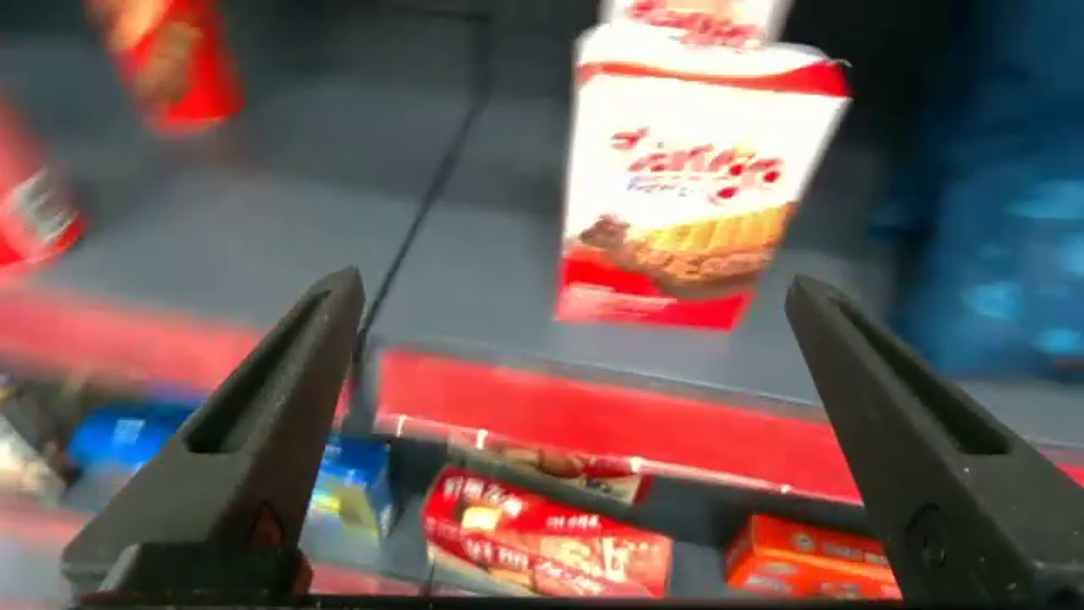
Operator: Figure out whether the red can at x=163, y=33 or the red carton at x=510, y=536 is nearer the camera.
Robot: That would be the red can.
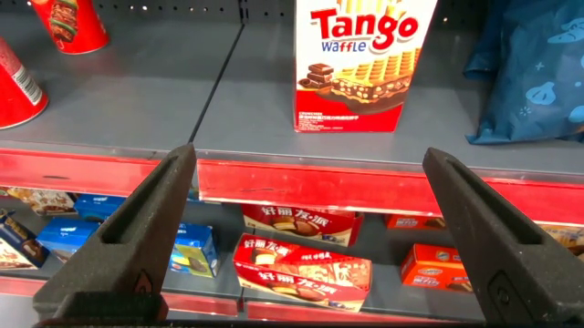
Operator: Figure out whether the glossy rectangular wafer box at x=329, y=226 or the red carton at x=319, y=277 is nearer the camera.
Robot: That would be the red carton.
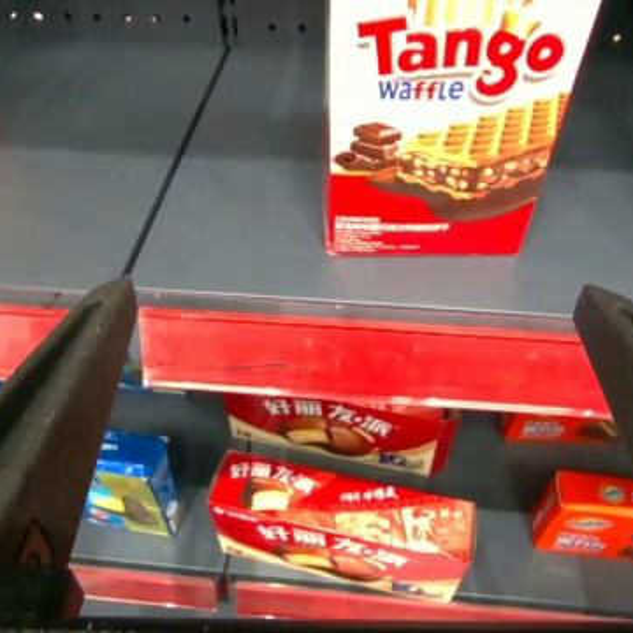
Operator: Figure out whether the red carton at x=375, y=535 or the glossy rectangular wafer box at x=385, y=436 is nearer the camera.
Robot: That would be the red carton.
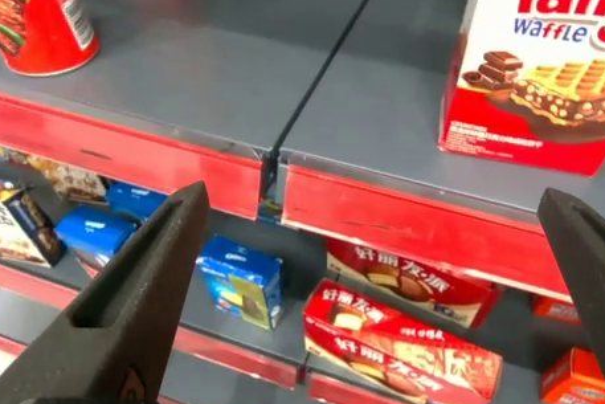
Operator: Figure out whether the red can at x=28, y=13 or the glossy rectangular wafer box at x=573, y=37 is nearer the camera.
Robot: That would be the glossy rectangular wafer box.
